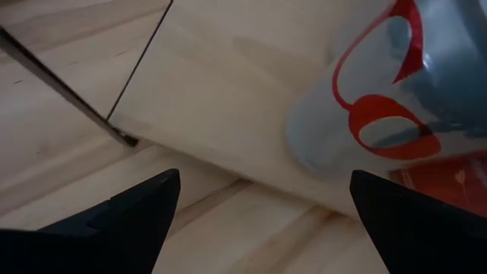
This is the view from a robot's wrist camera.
Numbering them 1 and 2 from the left in this photo, which gets number 1, the plank @ (227, 84) or the silver-and-red can @ (381, 99)? -> the plank
A vertical partition drawn in the image halfway between the plank @ (227, 84) and the silver-and-red can @ (381, 99) splits the picture in two. Which part holds the plank @ (227, 84): left or right? -> left
If a ripple spread out evenly in all directions from the camera, which object would it pass first, the plank @ (227, 84) or the silver-and-red can @ (381, 99)? -> the silver-and-red can
